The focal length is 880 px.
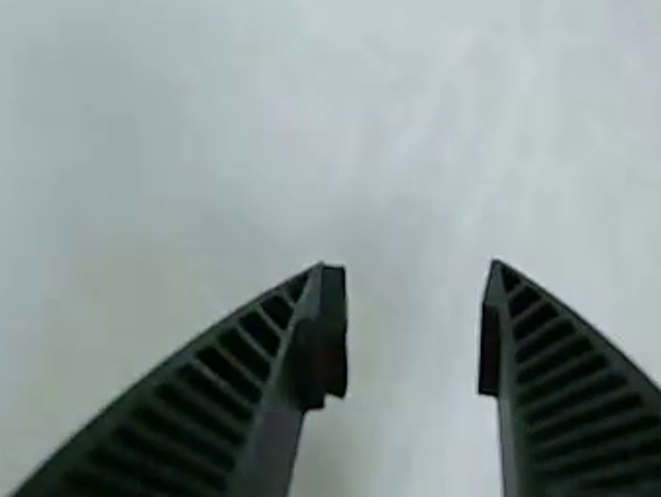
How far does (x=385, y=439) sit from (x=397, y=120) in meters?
0.07

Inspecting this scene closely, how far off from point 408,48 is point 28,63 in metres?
0.10

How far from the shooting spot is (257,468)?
0.10 meters

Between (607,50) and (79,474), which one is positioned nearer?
(79,474)

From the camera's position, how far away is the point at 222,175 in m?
0.20

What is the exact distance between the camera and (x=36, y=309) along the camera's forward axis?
0.20 meters

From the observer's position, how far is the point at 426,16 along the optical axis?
0.20m

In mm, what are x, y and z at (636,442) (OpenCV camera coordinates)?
(32, 20, 92)

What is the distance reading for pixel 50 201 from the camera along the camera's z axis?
208 millimetres

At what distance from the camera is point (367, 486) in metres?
0.17

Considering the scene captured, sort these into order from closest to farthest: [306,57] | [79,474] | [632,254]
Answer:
[79,474]
[632,254]
[306,57]

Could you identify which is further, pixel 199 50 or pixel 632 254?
pixel 199 50

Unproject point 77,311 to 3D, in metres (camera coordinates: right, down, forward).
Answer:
(-0.054, 0.013, 0.197)

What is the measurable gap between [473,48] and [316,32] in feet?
0.12

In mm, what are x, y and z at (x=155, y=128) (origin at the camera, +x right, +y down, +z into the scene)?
(-40, -28, 207)

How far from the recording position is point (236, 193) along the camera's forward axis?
19.6 centimetres

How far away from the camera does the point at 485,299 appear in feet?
0.41

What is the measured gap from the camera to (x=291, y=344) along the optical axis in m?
0.12

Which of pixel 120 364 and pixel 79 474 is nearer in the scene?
pixel 79 474

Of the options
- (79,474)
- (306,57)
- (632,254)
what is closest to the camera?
(79,474)

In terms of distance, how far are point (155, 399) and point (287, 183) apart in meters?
0.10

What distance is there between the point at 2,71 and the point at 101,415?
148 mm
